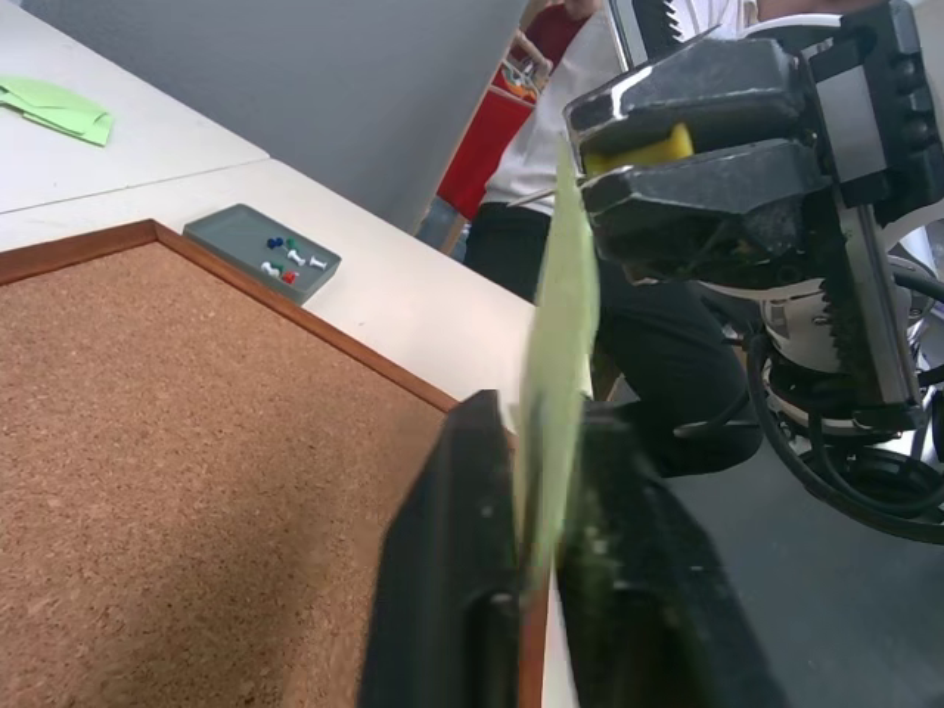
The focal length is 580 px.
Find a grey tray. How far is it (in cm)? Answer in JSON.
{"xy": [236, 233], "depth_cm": 41.3}
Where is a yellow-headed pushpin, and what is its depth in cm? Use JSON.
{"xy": [637, 152], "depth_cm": 9.6}
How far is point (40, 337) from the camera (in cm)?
23.4
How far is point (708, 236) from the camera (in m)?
0.103
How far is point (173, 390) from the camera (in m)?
0.248
